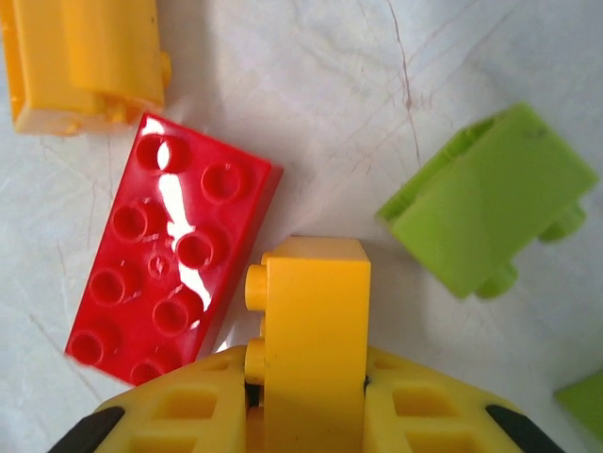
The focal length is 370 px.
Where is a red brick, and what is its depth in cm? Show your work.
Pixel: (170, 255)
Opposite edges: (120, 379), (214, 139)
Apparent size = √((214 - 120)² + (379 - 139)²) = 258 px
True size ≈ 6.3 cm
Distance = focal length × true size / apparent size = 370 × 6.3 / 258 = 9.0 cm
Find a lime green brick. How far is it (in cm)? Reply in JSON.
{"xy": [491, 212], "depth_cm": 6.4}
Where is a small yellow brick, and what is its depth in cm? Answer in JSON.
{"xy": [316, 320], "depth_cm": 6.7}
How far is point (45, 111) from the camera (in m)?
0.07
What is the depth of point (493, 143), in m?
0.06
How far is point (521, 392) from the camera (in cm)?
9.8
